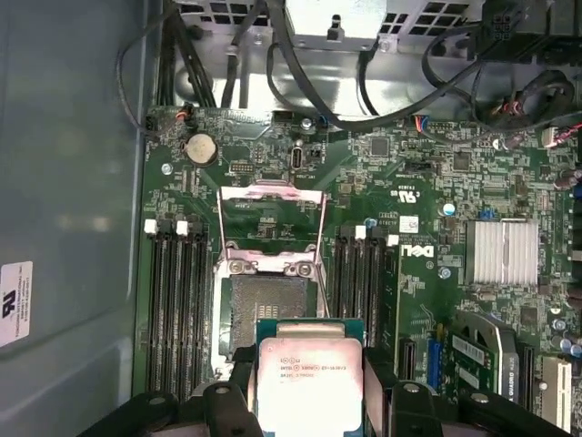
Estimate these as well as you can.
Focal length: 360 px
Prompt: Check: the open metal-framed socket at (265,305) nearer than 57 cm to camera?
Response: yes

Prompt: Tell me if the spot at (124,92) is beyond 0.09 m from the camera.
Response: yes

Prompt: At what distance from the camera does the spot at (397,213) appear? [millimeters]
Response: 252 mm

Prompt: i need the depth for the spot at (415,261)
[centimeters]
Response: 25.1 cm

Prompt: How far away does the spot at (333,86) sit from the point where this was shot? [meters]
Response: 0.267 m

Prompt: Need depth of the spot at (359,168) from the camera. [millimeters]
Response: 252 mm

